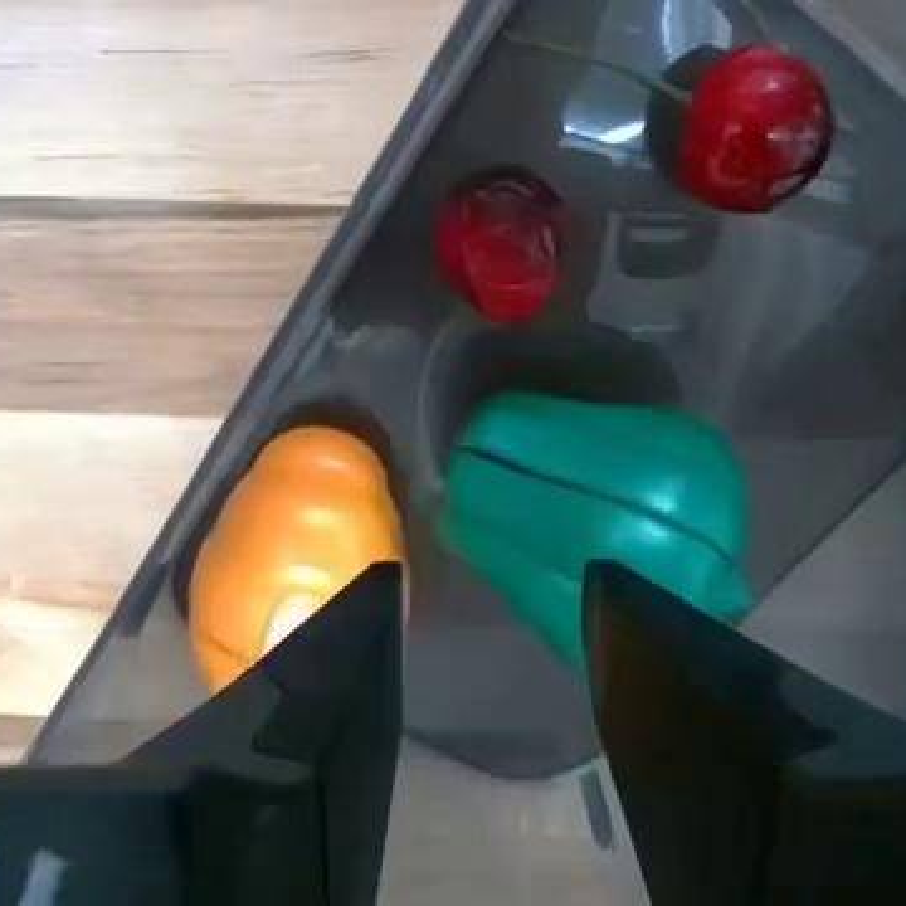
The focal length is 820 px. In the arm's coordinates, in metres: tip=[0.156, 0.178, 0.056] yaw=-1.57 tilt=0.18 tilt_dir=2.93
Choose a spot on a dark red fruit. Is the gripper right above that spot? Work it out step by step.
Dark red fruit: at (758, 117)
Spot straight below the gripper: (497, 454)
Gap right in the image ≈ 0.037 m
Gap up in the image ≈ 0.053 m
Image right, in the arm's axes = (cos(yaw), sin(yaw)) = (cos(-1.57), sin(-1.57)) = (0.001, -1.000)
Image up, in the arm's axes = (-sin(yaw), cos(yaw)) = (1.000, 0.001)
Move = gap right × image right + gap up × image up = 0.037 × (0.001, -1.000) + 0.053 × (1.000, 0.001) = (0.053, -0.037) m
Goal = tip + move = (0.156, 0.178) + (0.053, -0.037) = (0.209, 0.141) m
Distance to move = √(0.053² + (-0.037)²) = 0.065 m
Lined up (within 0.02 m)? 0.065 ≥ 0.02, so no
